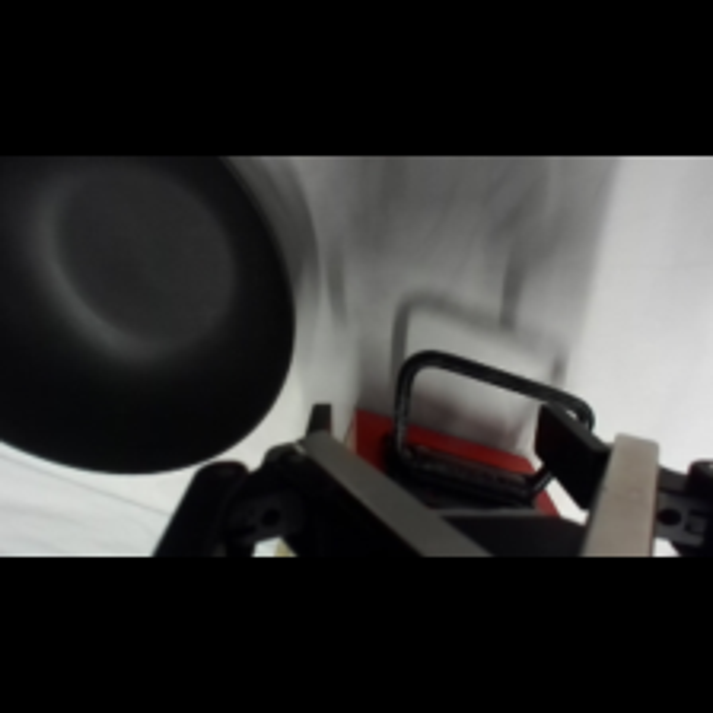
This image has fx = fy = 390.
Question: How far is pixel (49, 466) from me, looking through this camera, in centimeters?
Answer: About 27.6 centimeters.

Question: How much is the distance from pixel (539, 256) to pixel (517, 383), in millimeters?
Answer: Roughly 68 millimeters in a straight line.

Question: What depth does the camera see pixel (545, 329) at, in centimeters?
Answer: Close to 21.7 centimeters.

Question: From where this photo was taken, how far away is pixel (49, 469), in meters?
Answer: That's 0.277 meters.

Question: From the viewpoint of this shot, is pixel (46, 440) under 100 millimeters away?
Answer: no

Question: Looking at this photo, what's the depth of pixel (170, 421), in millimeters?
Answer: Roughly 208 millimeters from the viewpoint.

